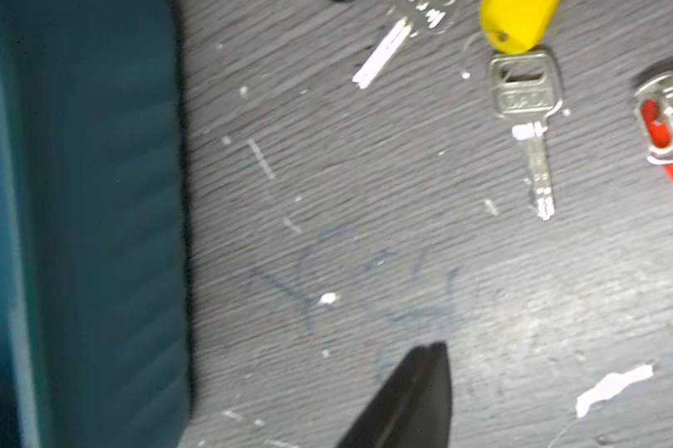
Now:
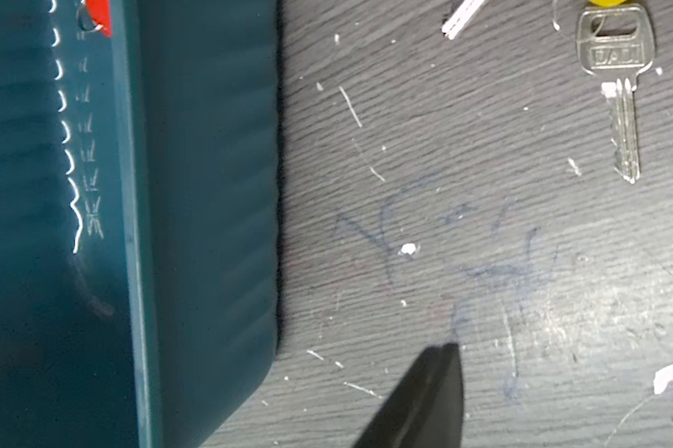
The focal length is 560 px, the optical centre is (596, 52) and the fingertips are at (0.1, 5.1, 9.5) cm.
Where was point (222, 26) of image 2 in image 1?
[114, 82]
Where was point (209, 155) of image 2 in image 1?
[105, 217]
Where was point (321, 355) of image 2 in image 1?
[240, 415]
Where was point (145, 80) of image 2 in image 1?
[26, 134]
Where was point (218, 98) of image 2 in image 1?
[113, 159]
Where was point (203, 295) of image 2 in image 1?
[105, 363]
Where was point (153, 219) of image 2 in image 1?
[41, 282]
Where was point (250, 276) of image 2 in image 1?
[158, 340]
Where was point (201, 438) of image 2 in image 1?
out of view
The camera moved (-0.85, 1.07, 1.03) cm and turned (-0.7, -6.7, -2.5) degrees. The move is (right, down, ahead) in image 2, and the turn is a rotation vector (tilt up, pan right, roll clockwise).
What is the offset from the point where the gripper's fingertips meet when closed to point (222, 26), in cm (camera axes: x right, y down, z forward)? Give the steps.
In image 1: (114, 82)
Lens distortion: small, but non-square pixels can throw off triangulation
Estimated depth ~ 18.8 cm
Right of the camera = (x - centre x) * depth / focal length = (222 - 596) * 18.8 / 560 = -12.6 cm
Down from the camera = (y - centre y) * depth / focal length = (26 - 52) * 18.8 / 560 = -0.9 cm
Offset = (right, down, depth) - fingertips = (-12.6, -0.9, 18.8) - (0.1, 5.1, 9.5) = (-12.7, -6.0, 9.3) cm
Between the fingers? no
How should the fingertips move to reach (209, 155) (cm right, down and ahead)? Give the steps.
In image 1: (105, 217)
Lens distortion: small, but non-square pixels can throw off triangulation
Estimated depth ~ 19.1 cm
Right of the camera ~ -13.2 cm
Down from the camera ~ 3.3 cm
Offset = (right, down, depth) - fingertips = (-13.2, 3.3, 19.1) - (0.1, 5.1, 9.5) = (-13.3, -1.8, 9.6) cm
Between the fingers? no
